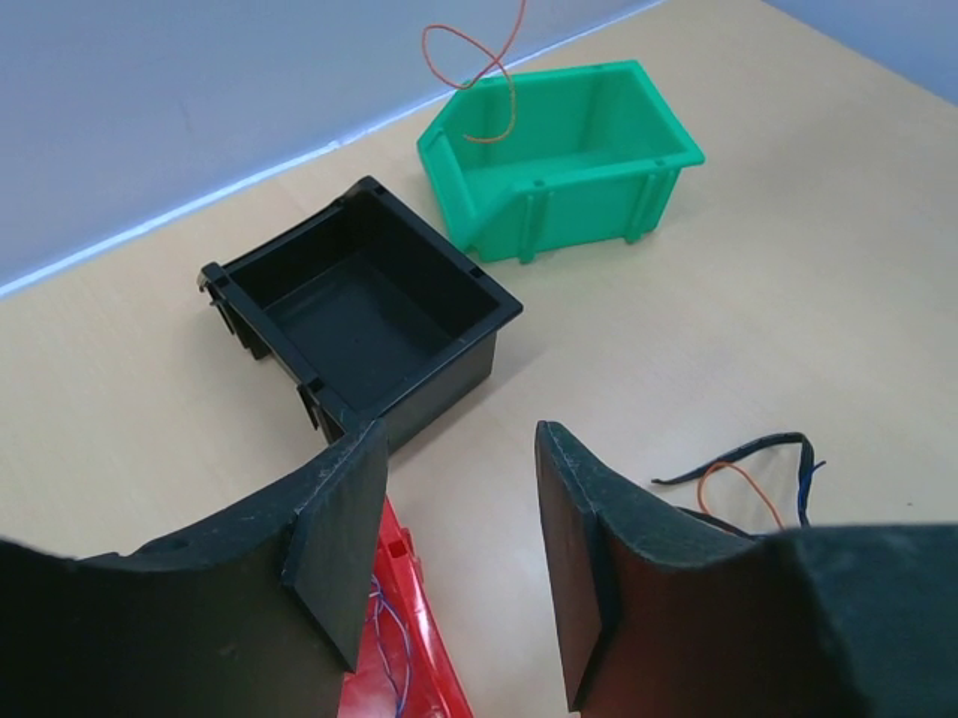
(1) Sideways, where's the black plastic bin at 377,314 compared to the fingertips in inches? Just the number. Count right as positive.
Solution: -2.6
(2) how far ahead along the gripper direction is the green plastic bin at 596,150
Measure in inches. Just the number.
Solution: 14.9
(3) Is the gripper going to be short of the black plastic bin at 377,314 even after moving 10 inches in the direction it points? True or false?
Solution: False
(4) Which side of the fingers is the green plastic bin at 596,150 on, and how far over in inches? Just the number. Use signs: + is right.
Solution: +4.1
